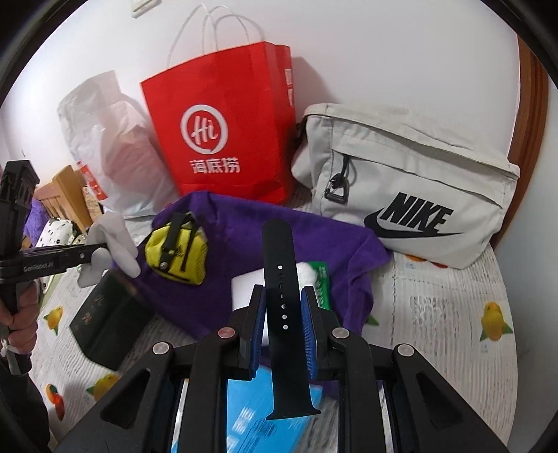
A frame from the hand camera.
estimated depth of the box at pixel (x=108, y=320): 17.6 centimetres
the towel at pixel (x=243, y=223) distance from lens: 35.0 centimetres
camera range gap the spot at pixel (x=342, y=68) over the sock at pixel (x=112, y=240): 9.8 centimetres
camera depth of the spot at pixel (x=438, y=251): 24.6 centimetres
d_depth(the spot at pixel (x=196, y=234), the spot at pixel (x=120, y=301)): 9.3 centimetres
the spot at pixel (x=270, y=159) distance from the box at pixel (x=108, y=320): 31.2 centimetres
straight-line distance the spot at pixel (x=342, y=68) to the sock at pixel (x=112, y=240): 41.7 centimetres
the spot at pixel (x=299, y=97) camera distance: 32.7 centimetres
